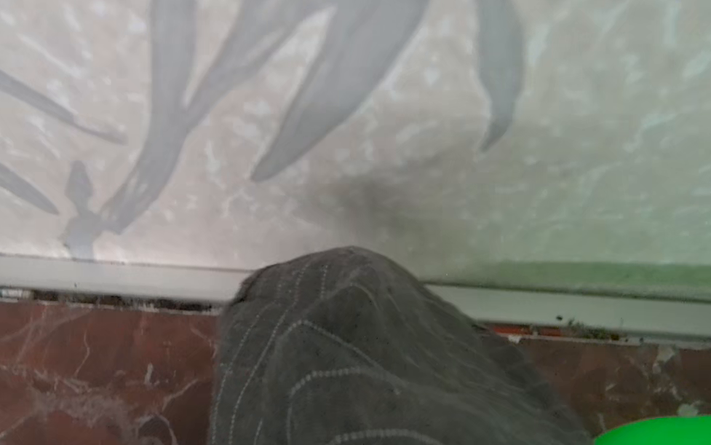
Input: Compared to the surface at column 384, row 204, how much farther from the lens is the surface at column 692, row 360? I need it in centimetres. Tell me briefly.
Output: 5.1 centimeters farther.
Input: When you look at this picture and think about how far things are from the camera, which would you say is nearer, the surface at column 688, row 333 or the surface at column 363, row 214? Tell me briefly.
Output: The surface at column 363, row 214 is in front.
Input: For the surface at column 686, row 4 and the surface at column 19, row 262, whose distance to the camera is larger? Tell me briefly.
Output: The surface at column 19, row 262, it's more distant.
Input: How much distance lies between the surface at column 384, row 204 and the surface at column 363, row 214, point to point? I need it in centimetres. Tell me briefly.
Output: 1.5 centimeters
